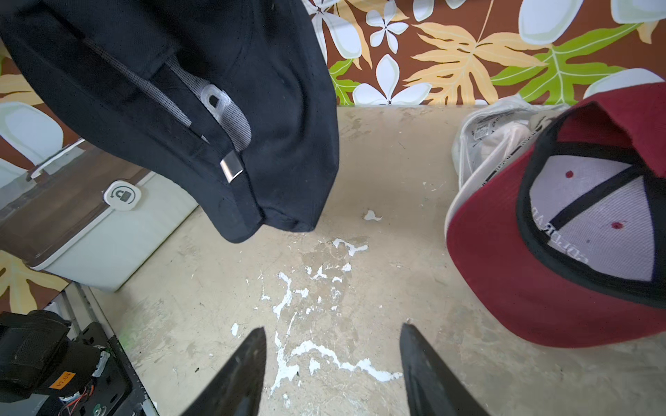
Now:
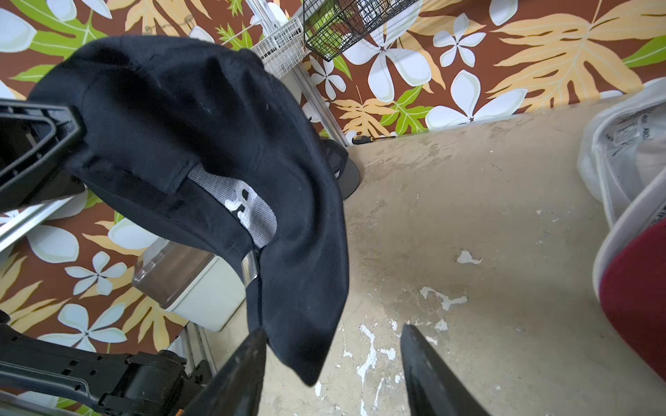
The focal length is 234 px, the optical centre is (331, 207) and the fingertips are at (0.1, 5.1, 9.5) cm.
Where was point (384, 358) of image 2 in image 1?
[298, 297]
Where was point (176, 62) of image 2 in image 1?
out of view
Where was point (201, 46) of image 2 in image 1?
out of view
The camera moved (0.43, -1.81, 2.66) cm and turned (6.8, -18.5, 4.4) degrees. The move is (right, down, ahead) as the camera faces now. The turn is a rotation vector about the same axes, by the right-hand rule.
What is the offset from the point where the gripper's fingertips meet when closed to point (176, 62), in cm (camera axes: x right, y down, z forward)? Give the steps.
In image 1: out of view, so can't triangulate
Depth ≈ 13.2 cm
Right of the camera ≈ -8.8 cm
Down from the camera ≈ -7.6 cm
Offset = (right, down, depth) − fingertips = (-8.8, -7.6, 13.2) − (0.1, 5.1, 9.5) = (-8.9, -12.7, 3.7) cm
Between the fingers? no
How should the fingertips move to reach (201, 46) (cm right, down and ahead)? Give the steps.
In image 1: out of view, so can't triangulate
Depth ≈ 12.7 cm
Right of the camera ≈ -7.1 cm
Down from the camera ≈ -8.1 cm
Offset = (right, down, depth) − fingertips = (-7.1, -8.1, 12.7) − (0.1, 5.1, 9.5) = (-7.2, -13.2, 3.2) cm
Between the fingers? no
